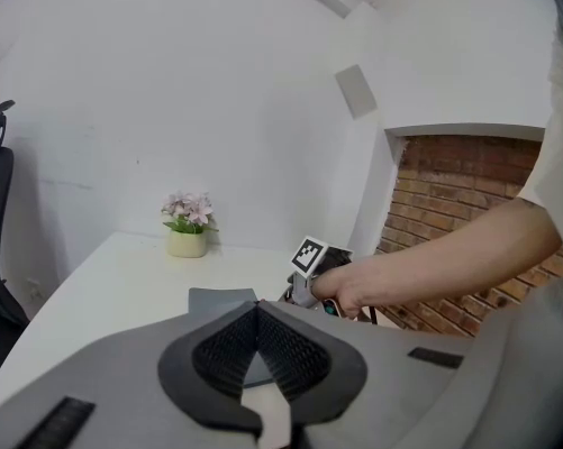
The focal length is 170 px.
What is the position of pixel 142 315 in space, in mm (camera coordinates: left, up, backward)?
(246, -174, -228)

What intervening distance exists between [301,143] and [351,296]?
0.648 meters

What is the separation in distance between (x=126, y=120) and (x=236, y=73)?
436 mm

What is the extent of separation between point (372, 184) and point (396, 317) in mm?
605

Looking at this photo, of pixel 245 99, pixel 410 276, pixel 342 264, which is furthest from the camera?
pixel 245 99

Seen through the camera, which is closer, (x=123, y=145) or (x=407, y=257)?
(x=407, y=257)

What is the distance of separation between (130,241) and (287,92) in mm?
825

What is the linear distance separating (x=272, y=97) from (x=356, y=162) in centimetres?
48.4

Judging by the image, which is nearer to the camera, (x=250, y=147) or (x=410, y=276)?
(x=410, y=276)

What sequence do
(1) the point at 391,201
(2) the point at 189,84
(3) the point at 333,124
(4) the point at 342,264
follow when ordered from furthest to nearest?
(1) the point at 391,201, (3) the point at 333,124, (2) the point at 189,84, (4) the point at 342,264

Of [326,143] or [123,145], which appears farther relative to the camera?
[326,143]

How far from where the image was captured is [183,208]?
46.4 cm

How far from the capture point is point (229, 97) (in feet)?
1.655

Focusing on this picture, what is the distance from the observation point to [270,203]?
27.60 inches

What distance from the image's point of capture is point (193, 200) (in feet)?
1.534

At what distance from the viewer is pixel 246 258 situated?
1.979ft

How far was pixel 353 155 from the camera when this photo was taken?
0.782 metres

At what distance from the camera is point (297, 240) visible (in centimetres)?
82.1

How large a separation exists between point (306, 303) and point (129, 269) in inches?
16.35

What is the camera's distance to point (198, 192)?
0.554 m

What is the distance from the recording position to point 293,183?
2.383ft

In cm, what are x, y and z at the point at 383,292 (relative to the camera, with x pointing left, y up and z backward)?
(-13.8, -9.1, -20.8)

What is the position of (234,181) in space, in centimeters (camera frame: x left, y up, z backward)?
(17.5, 16.3, -60.5)
